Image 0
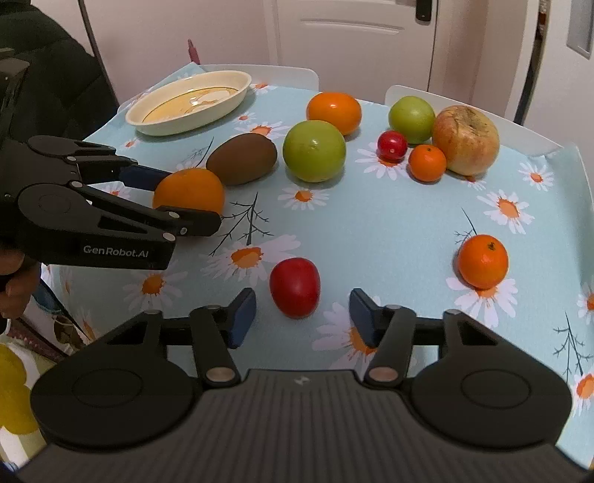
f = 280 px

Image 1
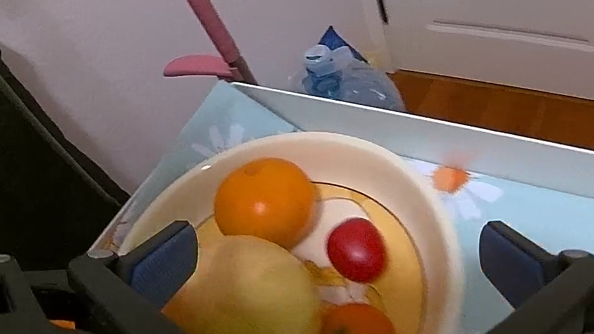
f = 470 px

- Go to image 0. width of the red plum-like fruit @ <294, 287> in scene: 29 mm
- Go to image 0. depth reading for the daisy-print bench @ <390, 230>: 204 mm
